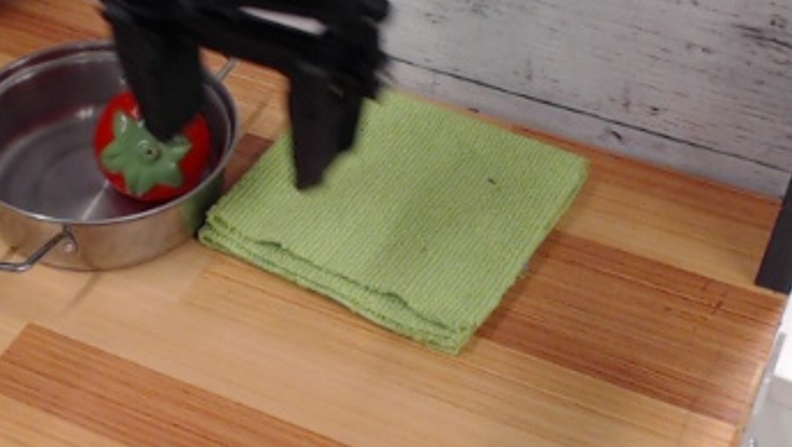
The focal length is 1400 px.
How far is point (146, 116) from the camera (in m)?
0.458
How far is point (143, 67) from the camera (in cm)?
44.2
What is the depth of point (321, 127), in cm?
41.4
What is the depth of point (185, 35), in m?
0.436
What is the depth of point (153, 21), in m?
0.435
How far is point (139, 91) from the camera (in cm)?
45.1
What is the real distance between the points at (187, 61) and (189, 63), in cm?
0.2
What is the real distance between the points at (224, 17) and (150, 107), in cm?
4.3
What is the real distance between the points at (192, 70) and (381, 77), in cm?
8.1
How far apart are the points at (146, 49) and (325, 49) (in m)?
0.064
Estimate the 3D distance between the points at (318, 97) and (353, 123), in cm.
3.5
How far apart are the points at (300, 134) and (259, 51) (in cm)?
2.8
